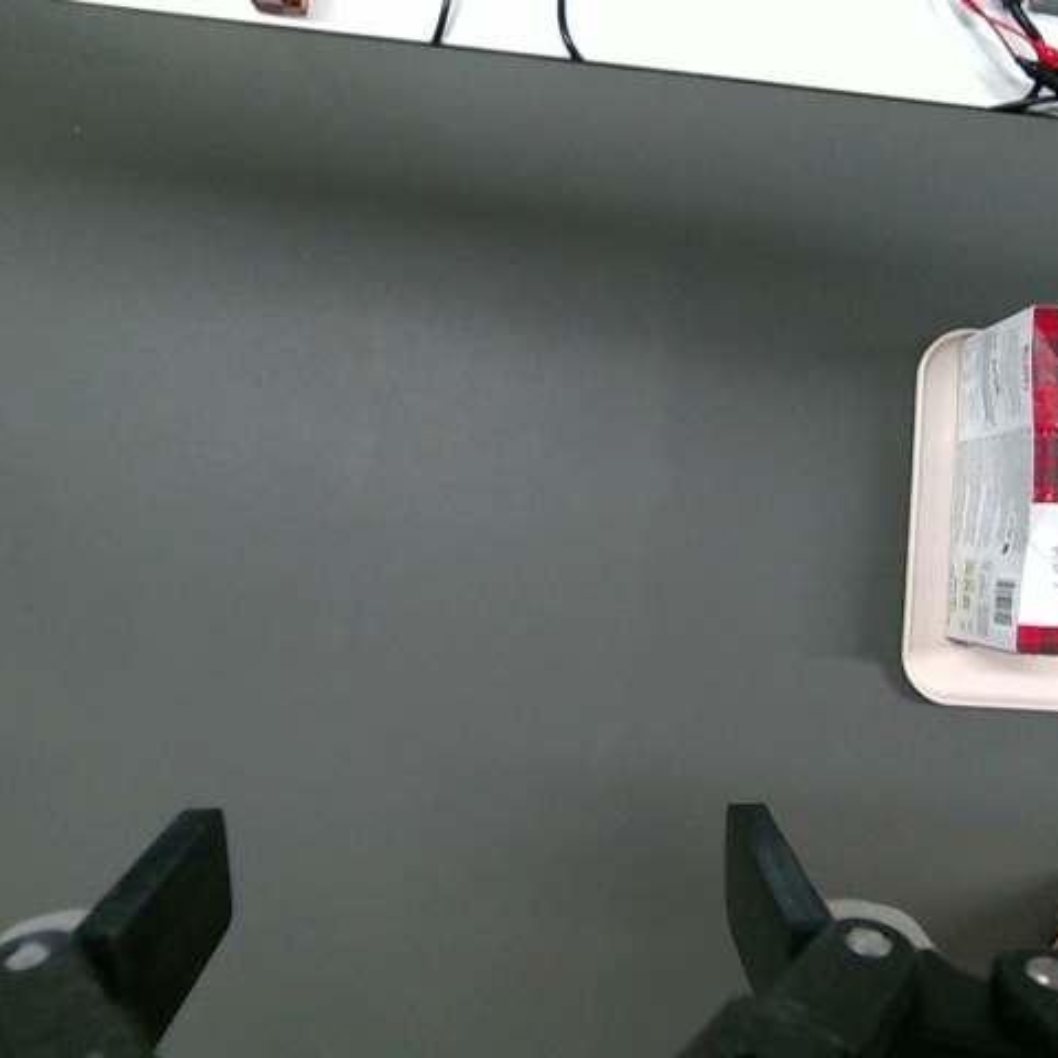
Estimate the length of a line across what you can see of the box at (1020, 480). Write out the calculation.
True span ~ 20.9 cm
Opposite edges: (1011, 653), (1030, 310)
Span in the image = sqrt((1030 - 1011)**2 + (653 - 310)**2) = 344 px
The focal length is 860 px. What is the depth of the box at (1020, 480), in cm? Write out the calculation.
Depth = focal length * true span / span in the image = 860 * 20.9 / 344 = 52.2 cm
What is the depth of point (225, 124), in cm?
62.0
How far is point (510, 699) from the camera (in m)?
0.61
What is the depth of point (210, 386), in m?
0.62
